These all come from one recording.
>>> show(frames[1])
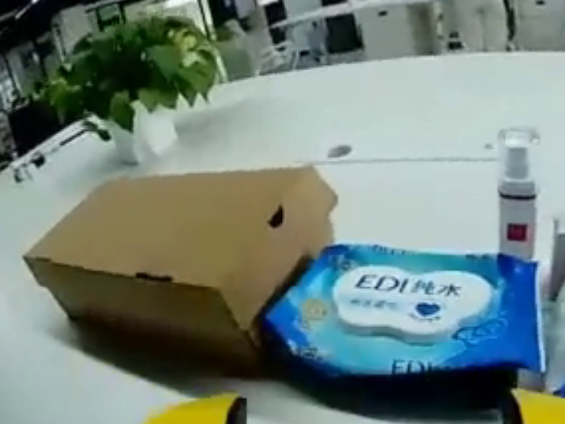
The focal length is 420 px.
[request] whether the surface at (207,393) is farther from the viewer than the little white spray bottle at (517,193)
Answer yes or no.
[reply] yes
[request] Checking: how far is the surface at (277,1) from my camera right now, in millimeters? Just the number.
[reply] 5449
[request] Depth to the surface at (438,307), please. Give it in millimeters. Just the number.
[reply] 245
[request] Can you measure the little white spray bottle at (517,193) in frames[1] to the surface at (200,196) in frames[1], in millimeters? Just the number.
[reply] 259
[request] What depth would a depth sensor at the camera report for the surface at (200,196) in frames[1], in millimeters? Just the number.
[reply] 368
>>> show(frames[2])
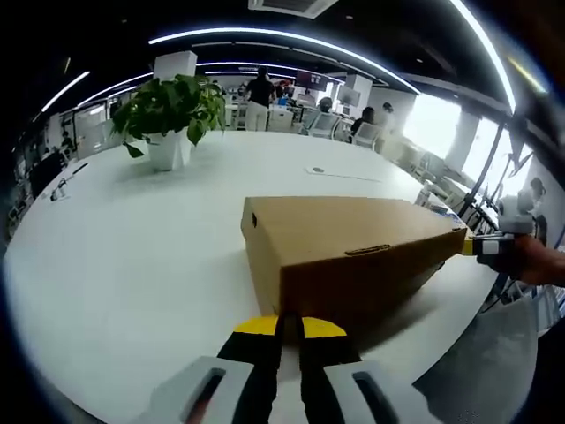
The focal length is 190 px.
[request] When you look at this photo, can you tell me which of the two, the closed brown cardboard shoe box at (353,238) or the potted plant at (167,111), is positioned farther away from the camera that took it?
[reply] potted plant
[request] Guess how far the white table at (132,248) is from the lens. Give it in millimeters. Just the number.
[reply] 232
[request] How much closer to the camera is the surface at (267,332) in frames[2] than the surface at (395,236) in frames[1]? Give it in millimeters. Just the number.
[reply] 311
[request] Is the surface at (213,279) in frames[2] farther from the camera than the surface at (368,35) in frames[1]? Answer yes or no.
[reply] no
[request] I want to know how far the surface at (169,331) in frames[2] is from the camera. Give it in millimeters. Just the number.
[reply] 160
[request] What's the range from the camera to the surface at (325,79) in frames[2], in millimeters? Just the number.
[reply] 2398
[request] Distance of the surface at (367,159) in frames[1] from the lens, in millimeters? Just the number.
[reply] 551
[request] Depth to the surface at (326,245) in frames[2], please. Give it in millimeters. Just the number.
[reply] 114
